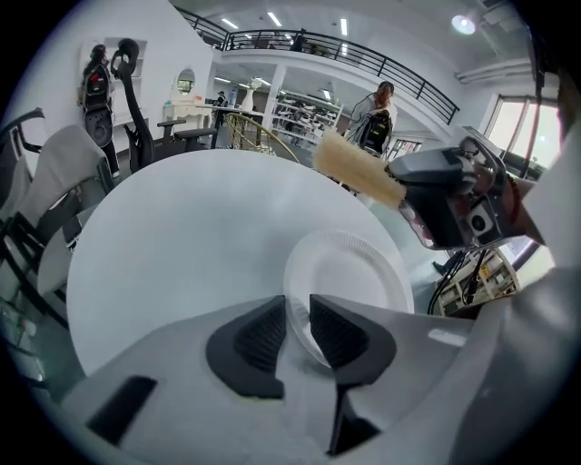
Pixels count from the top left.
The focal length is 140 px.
Question: Quick check: how far is the plate @ <349, 272> from the spot at pixel <252, 178>? [millimeters] A rough figure will do.
Answer: Approx. 227 millimetres

Question: camera distance: the spot at pixel <252, 178> less than the plate @ <349, 272>?
Answer: No

Question: Out of the spot at pixel <328, 107> and the spot at pixel <201, 223>, which is closer in?
Answer: The spot at pixel <201, 223>

Question: Camera-to-spot at pixel <209, 219> range? [millimeters] A rough figure will do.
Answer: Approx. 155 millimetres

Question: Find how much deeper the spot at pixel <319, 125> is than the spot at pixel <398, 172> in this image. [millimeters] A rough figure will do.
Answer: Approx. 3148 millimetres

